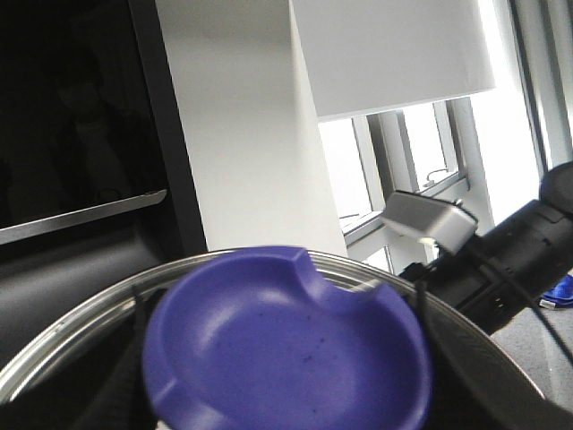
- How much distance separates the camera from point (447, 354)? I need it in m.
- 0.093 metres
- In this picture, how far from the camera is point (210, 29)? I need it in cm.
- 63.5 centimetres
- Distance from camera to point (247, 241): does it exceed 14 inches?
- Yes
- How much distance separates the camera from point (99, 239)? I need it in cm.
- 46.7 centimetres
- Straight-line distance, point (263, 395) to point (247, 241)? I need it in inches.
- 22.3 inches
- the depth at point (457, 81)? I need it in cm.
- 180.3 centimetres
